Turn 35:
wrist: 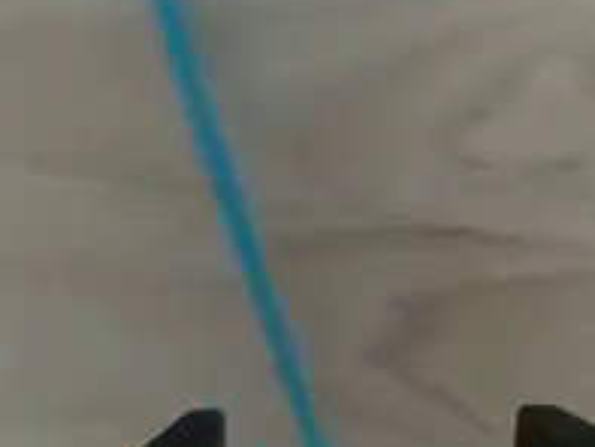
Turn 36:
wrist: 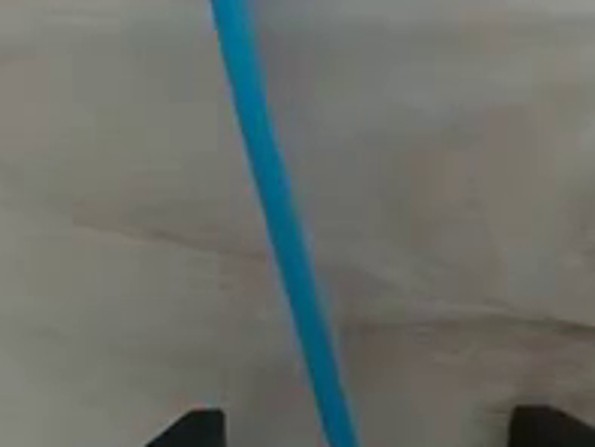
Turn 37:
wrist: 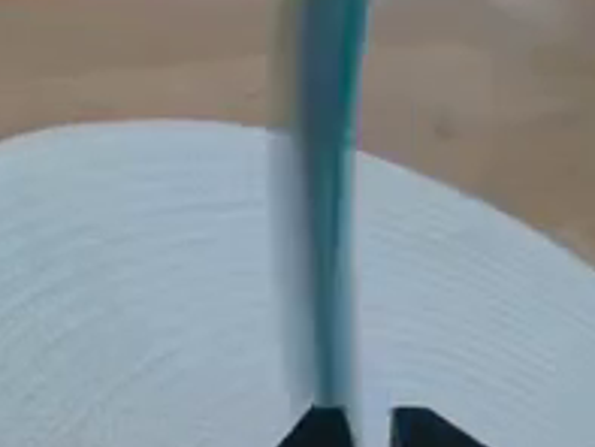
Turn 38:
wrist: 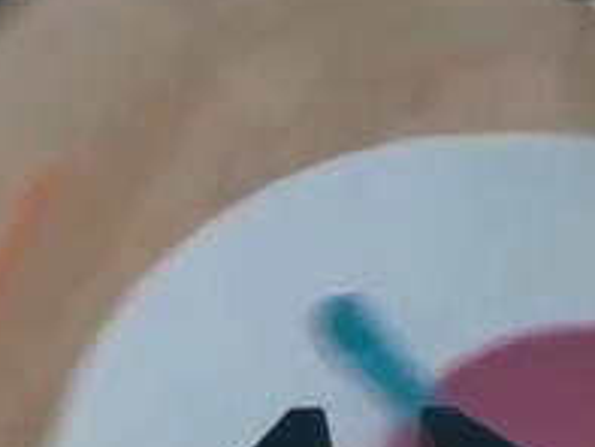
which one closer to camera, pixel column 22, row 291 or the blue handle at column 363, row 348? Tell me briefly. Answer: The blue handle at column 363, row 348 is nearer.
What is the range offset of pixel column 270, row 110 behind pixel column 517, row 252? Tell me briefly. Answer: 8.1 centimetres farther.
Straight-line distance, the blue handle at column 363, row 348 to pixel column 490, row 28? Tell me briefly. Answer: The distance is about 32.8 centimetres.
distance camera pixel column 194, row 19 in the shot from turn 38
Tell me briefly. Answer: Approximately 56.2 centimetres.
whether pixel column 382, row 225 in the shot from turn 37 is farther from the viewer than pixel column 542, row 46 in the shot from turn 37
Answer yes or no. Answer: No.
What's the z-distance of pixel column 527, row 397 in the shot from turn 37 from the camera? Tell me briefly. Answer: Roughly 27.9 centimetres from the viewpoint.
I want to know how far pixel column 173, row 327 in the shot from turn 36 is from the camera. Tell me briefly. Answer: I'd say 10.6 centimetres.
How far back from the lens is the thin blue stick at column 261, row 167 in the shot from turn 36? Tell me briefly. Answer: 10.0 centimetres or so.
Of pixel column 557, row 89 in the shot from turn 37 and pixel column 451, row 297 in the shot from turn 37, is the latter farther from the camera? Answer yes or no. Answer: No.
